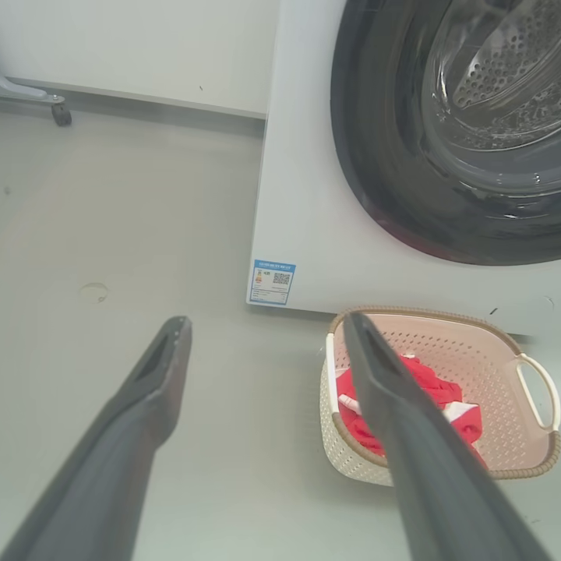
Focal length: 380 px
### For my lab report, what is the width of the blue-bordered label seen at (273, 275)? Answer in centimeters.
approximately 6.7 cm

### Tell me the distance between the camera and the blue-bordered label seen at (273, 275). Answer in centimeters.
approximately 64.2 cm

